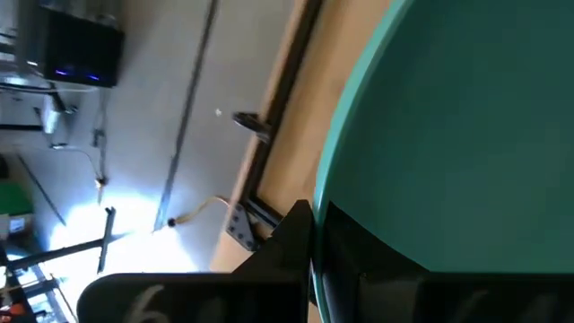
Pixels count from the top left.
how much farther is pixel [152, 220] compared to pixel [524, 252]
around 214.6 cm
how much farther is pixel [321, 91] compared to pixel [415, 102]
around 28.7 cm
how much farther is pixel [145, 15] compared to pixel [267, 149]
around 170.1 cm
